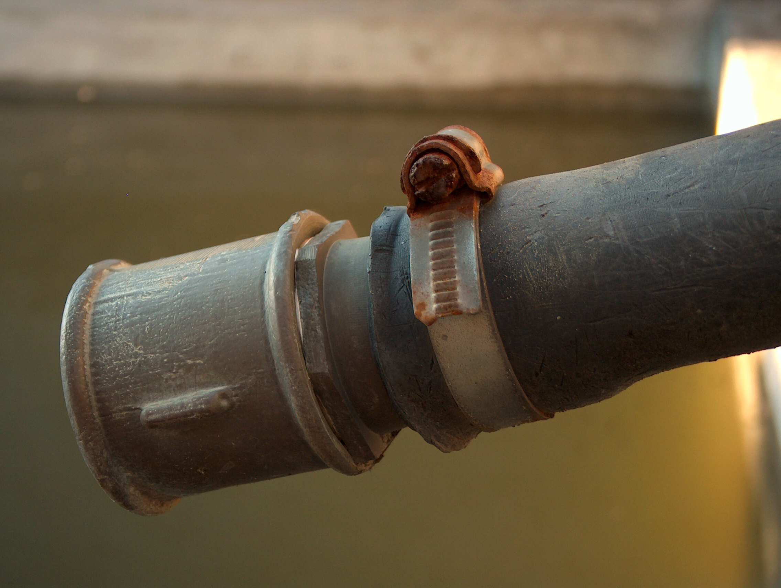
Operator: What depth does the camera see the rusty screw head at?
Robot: The rusty screw head has a depth from the camera of 0.187 m.
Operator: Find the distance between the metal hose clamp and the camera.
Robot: From where the picture was taken, the metal hose clamp is about 0.184 m away.
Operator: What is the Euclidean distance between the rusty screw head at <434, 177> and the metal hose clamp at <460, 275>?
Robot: The straight-line distance between the rusty screw head at <434, 177> and the metal hose clamp at <460, 275> is 0.017 m.
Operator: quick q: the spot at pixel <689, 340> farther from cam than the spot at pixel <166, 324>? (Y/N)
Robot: N
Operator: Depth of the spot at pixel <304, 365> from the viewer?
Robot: The range from the camera to the spot at pixel <304, 365> is 0.198 m.
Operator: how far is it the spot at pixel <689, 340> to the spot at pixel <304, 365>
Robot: The segment joining the spot at pixel <689, 340> and the spot at pixel <304, 365> has a length of 0.065 m.
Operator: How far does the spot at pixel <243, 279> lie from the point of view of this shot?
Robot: The spot at pixel <243, 279> appears at a camera distance of 0.204 m.
